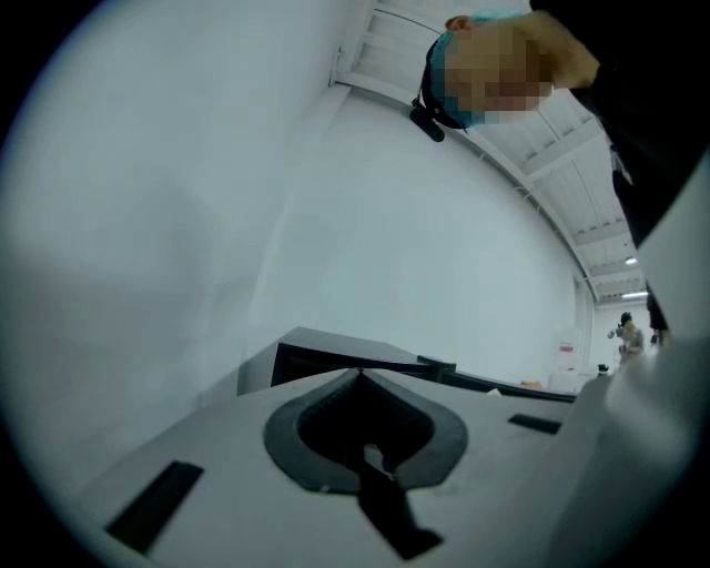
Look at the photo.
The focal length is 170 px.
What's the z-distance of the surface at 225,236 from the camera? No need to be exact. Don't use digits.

four hundred ninety-eight millimetres

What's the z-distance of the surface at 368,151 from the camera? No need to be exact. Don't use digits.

eight hundred six millimetres

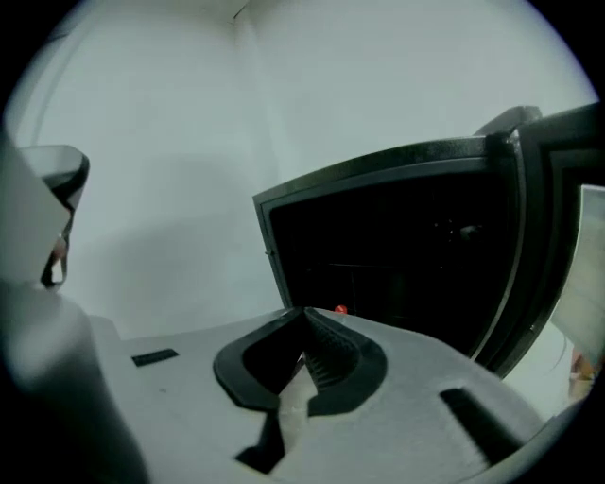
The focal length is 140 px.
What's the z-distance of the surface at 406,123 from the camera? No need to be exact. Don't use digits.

two hundred ninety-eight millimetres

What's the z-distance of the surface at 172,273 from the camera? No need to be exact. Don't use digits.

three hundred fifty-nine millimetres

